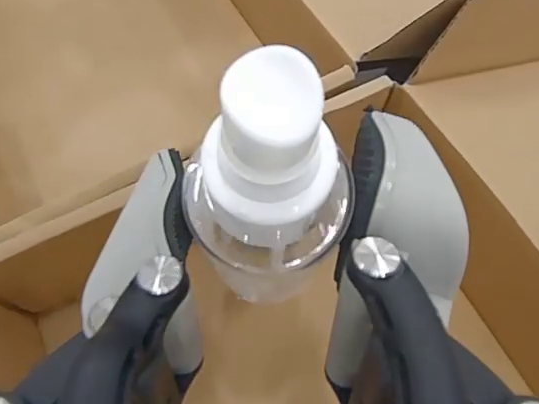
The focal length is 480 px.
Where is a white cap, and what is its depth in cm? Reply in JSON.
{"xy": [272, 115], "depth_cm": 8.1}
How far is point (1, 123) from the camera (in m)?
0.30
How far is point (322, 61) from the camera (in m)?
0.27
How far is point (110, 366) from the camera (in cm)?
7.3
